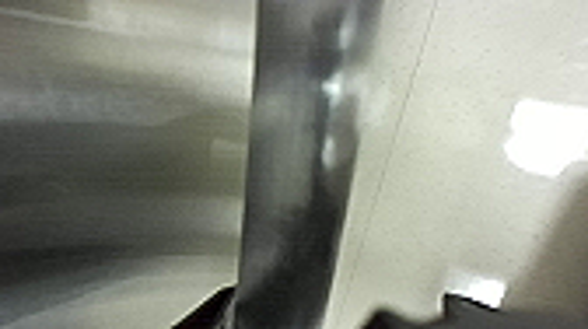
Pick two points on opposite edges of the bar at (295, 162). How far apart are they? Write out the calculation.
True size ≈ 2.9 cm
Edges: (250, 158), (351, 169)
Size in the image = √((351 − 250)² + (169 − 158)²) = 102 px
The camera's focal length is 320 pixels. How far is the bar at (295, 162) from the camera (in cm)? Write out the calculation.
Depth = focal length × true size ÷ size in the image = 320 × 2.9 ÷ 102 = 9.1 cm
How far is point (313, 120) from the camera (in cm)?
8.3
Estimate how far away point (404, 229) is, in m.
0.84
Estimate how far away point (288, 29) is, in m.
0.07
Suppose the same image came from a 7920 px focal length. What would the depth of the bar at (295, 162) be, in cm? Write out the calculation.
Depth = focal length × true size ÷ size in the image = 7920 × 2.9 ÷ 102 = 225.2 cm
